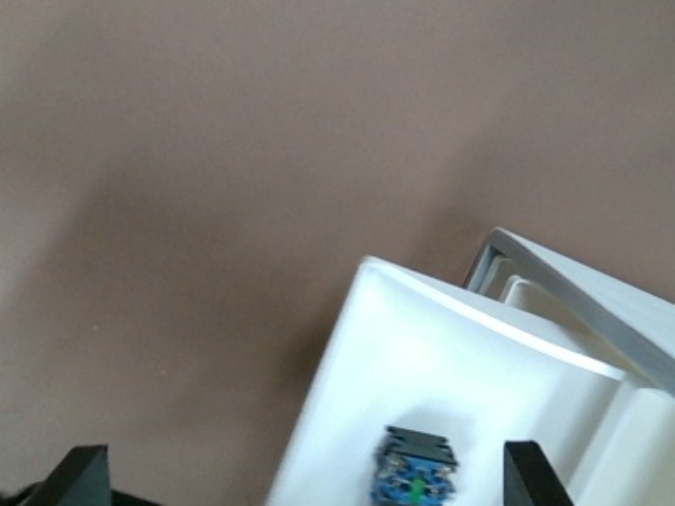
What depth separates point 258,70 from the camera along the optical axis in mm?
434

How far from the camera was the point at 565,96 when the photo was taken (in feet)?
1.469

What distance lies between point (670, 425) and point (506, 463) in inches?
5.63

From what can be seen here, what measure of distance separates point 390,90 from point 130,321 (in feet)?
0.786

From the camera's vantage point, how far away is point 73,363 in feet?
1.568

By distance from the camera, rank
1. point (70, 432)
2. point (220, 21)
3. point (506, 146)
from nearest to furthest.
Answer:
point (220, 21), point (506, 146), point (70, 432)

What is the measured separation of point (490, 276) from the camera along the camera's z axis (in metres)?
0.452

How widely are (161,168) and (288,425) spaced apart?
0.206 meters

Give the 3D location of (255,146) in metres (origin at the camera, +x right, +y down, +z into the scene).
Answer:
(-0.055, -0.072, 0.446)

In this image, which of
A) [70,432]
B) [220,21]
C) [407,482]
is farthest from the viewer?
[70,432]

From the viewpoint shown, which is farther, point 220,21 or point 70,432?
point 70,432

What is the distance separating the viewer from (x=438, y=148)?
0.453 meters

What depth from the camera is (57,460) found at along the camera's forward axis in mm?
497

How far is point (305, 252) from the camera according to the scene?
46.7cm

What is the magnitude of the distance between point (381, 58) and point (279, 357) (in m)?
0.221

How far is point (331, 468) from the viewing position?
33.4 centimetres

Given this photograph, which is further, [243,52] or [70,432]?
[70,432]

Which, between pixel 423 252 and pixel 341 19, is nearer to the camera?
pixel 341 19

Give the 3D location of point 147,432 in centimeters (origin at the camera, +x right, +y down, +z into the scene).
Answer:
(-13.7, 12.9, 49.4)

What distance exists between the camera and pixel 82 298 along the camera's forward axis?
1.531ft

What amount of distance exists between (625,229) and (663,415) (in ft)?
0.800

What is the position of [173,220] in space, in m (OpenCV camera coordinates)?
(-0.111, -0.022, 0.457)

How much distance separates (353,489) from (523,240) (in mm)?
205
